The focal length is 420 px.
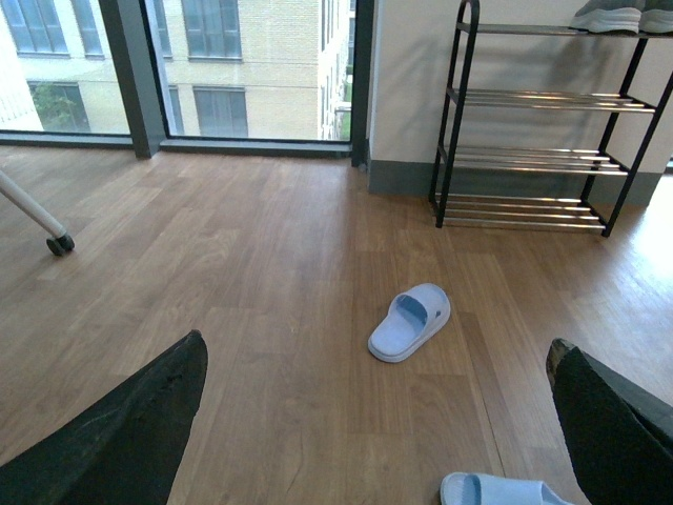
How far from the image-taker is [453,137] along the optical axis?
1.11m

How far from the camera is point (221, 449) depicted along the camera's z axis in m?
0.60

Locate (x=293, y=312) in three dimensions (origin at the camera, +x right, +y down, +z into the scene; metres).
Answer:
(-0.085, 0.110, 0.852)

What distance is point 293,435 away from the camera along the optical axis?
2.060 ft

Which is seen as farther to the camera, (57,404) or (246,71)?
(246,71)

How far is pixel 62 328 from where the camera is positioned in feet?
2.61

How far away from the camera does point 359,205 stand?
1299 mm

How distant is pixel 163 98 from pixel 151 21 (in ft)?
0.92

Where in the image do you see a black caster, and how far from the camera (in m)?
[53, 240], 1.022 m

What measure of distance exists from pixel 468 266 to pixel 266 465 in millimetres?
652

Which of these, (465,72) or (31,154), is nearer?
(465,72)

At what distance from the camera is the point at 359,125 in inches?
62.53

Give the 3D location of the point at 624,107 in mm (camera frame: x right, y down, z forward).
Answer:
(747, -391, 1078)

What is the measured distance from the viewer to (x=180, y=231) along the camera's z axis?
3.716 feet

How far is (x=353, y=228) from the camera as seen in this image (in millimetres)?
1164

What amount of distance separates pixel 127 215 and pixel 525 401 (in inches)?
44.33

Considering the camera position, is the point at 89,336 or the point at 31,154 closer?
the point at 89,336

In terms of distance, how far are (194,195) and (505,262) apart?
0.96m
